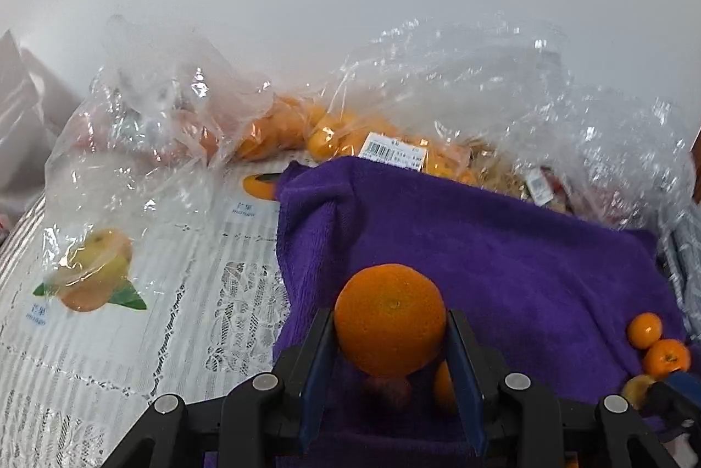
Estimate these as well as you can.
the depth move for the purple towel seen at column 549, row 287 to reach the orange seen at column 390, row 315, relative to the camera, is closer
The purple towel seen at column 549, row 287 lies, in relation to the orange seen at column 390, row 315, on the right side of it in the image.
